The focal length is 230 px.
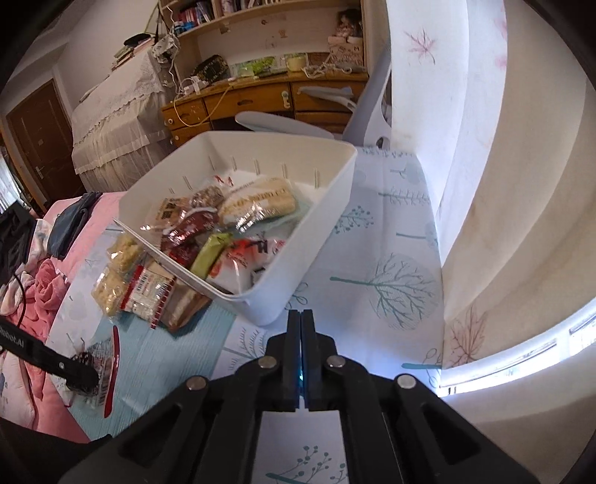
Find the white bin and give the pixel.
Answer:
(328, 212)

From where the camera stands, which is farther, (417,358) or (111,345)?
(111,345)

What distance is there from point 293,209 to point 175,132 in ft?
4.491

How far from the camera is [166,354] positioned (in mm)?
222

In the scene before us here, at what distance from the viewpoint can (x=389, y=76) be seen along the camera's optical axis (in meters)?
0.314

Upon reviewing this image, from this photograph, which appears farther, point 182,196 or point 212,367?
point 182,196

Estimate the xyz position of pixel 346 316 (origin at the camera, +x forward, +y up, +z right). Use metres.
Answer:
(0.232, -0.064, 0.051)

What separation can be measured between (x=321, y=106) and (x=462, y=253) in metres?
0.998

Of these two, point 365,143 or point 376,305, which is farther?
point 365,143

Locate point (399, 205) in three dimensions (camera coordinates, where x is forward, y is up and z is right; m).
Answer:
(0.321, 0.077, 0.156)

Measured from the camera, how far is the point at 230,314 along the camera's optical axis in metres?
0.249

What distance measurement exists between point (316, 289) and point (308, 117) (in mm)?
1000

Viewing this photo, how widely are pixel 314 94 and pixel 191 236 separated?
0.917m

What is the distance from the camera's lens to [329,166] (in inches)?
12.49

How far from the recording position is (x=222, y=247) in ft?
0.778

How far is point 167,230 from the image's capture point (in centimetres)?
26.4

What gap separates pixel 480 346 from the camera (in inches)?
4.79

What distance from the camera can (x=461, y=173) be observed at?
19.6 cm
